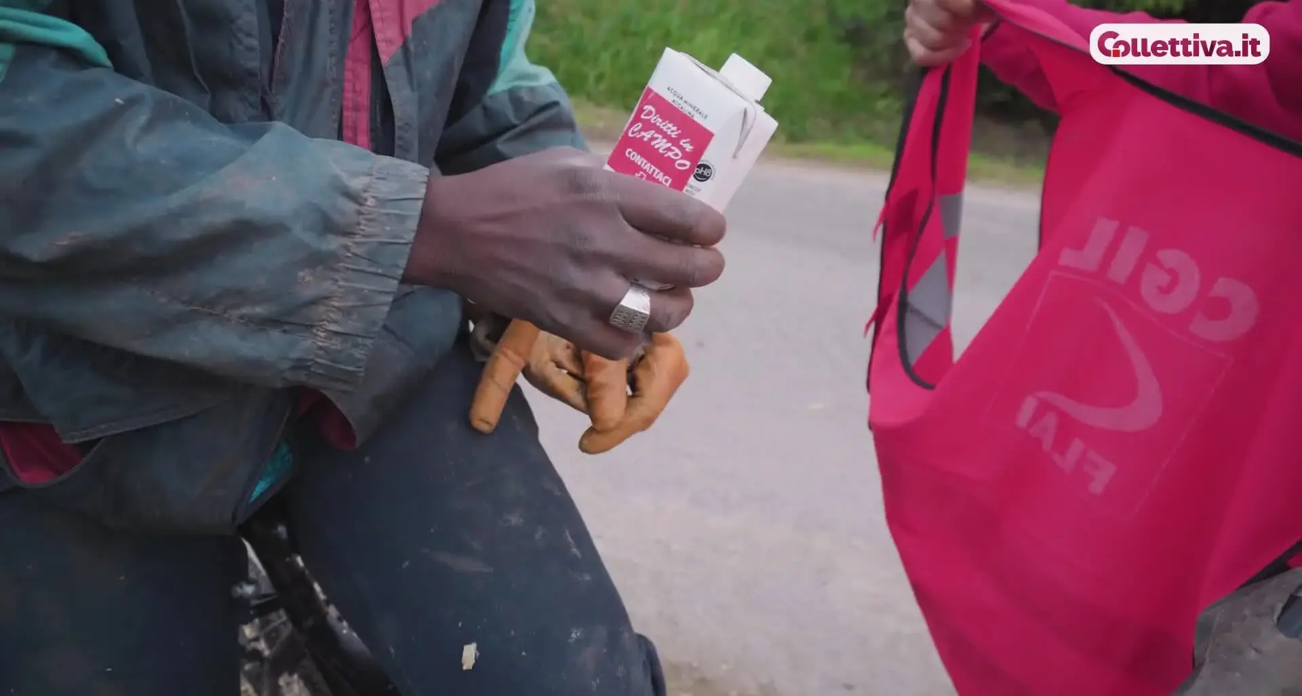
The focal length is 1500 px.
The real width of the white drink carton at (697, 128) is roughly 3 inches.
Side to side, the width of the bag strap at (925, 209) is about 2 inches.
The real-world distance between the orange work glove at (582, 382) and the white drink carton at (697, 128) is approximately 9 inches.
